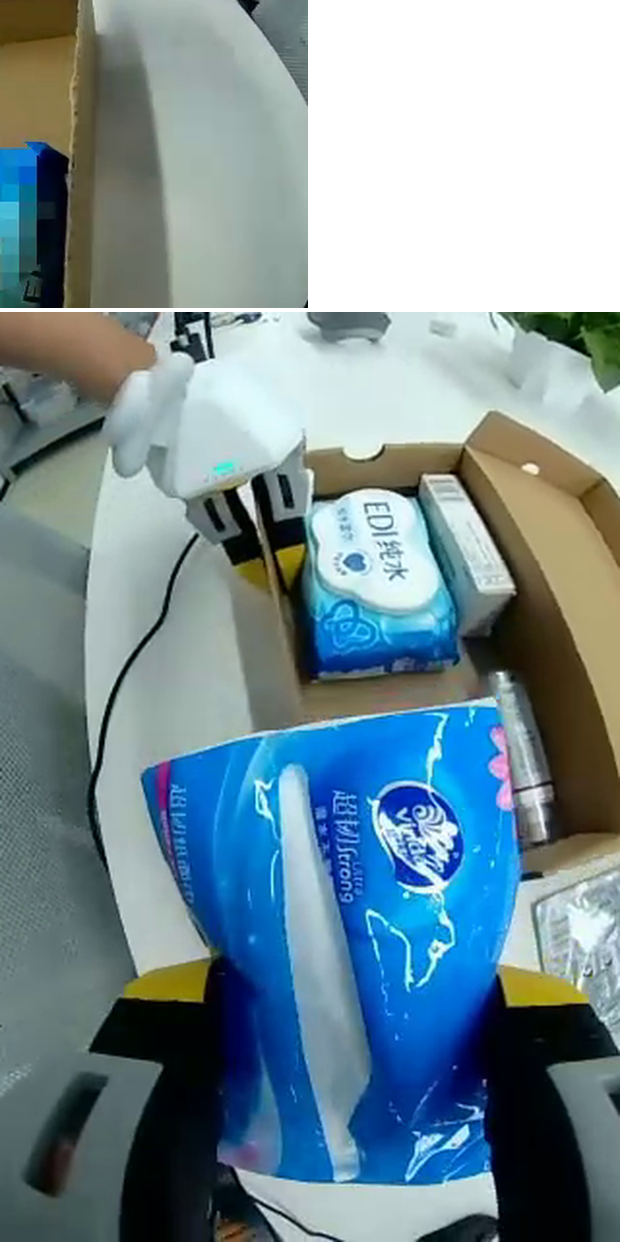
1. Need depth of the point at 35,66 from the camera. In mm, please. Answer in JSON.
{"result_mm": 191}
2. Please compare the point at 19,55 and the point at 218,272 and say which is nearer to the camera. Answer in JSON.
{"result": "point at 218,272"}
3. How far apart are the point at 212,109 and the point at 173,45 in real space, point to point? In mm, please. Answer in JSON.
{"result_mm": 69}
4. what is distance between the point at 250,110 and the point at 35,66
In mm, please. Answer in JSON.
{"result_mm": 150}
